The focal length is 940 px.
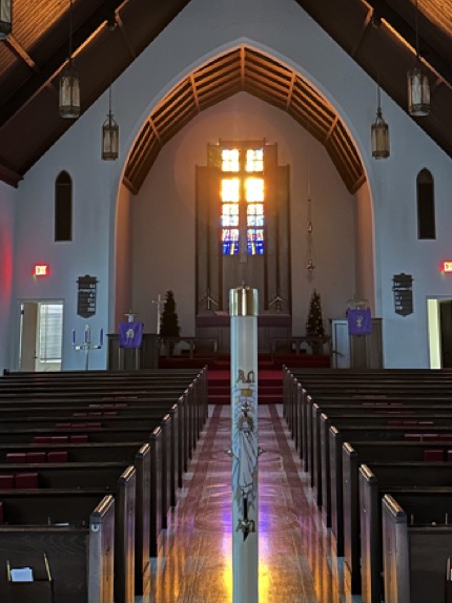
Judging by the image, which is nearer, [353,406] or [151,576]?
[151,576]

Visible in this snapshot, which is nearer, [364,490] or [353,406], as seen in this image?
[364,490]

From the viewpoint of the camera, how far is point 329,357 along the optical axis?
60.7 ft

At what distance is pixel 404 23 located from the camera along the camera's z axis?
467 inches

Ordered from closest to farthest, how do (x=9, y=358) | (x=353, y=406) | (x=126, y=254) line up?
(x=353, y=406) → (x=9, y=358) → (x=126, y=254)

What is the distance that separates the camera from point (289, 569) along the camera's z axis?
5523mm

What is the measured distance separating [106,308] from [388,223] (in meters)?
4.89

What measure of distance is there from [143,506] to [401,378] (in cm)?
606

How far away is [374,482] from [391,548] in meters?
0.58

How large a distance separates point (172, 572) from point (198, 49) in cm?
1147

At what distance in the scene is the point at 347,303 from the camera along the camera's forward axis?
19.8m

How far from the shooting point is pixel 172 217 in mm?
20026

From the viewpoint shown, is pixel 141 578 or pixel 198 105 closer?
pixel 141 578

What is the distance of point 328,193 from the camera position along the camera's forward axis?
785 inches

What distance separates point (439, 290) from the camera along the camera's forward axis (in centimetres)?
1554

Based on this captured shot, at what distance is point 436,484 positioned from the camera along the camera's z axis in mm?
4767

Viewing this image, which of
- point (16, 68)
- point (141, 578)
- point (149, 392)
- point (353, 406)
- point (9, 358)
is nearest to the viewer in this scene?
point (141, 578)

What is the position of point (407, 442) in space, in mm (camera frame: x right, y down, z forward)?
(1045, 801, 5531)

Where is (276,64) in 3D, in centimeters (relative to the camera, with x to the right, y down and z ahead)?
(92, -425, 1644)

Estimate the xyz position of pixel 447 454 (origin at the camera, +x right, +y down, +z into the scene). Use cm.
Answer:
(123, 84, 536)

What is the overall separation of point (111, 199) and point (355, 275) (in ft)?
20.6

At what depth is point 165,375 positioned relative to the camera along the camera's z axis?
12.3m

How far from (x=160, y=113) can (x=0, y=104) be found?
519 centimetres
